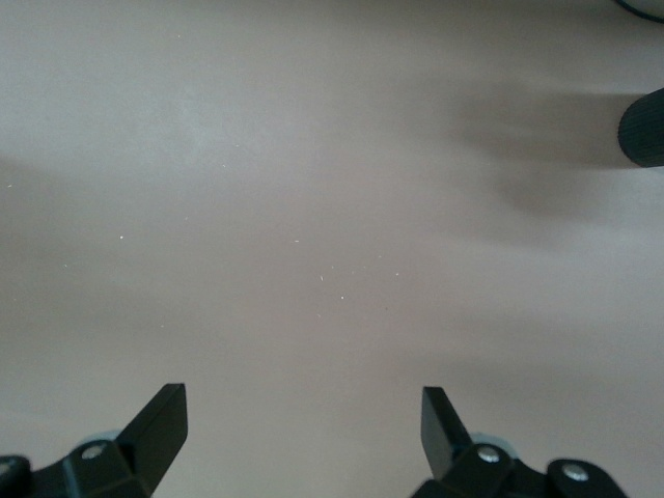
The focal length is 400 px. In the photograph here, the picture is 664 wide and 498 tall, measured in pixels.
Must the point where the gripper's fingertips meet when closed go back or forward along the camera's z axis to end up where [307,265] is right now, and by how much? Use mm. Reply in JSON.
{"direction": "forward", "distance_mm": 422}

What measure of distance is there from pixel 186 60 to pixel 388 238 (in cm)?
38.2

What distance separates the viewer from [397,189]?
56.3cm

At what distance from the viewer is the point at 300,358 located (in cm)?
60.3

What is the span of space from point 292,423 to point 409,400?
0.601 feet

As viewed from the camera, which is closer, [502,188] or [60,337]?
[502,188]

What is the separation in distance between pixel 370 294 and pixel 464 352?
0.161 meters

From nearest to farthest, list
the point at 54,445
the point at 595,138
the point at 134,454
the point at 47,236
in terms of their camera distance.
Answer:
the point at 134,454 < the point at 595,138 < the point at 47,236 < the point at 54,445

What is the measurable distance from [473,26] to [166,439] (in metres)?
0.590

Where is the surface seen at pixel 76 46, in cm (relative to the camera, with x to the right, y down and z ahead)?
(-37.3, -29.5, 57.4)

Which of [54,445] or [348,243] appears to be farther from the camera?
[54,445]

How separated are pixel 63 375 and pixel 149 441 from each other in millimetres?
656

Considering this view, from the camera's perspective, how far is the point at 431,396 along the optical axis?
0.452 feet

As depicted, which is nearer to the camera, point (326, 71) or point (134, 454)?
point (134, 454)

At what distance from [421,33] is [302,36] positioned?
0.162 m

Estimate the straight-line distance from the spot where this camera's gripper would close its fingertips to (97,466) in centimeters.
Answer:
8.0

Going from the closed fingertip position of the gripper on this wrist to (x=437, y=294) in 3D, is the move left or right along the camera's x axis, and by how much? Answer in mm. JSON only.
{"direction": "right", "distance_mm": 158}

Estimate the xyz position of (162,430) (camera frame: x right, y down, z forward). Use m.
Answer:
(-0.055, 0.058, 0.128)

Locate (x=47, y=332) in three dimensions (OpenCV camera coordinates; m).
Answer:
(-0.456, 0.130, 0.630)

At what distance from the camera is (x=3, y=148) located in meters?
0.600

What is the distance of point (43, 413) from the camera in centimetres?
64.7

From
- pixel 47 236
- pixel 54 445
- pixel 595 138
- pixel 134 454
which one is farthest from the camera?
pixel 54 445

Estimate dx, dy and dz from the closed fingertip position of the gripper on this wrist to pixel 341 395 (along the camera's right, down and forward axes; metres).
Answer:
(0.022, 0.160, 0.441)

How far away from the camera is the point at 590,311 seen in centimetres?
56.3

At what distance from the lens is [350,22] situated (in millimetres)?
542

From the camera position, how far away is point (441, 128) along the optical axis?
0.549 m

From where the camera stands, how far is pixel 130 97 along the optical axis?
1.893 feet
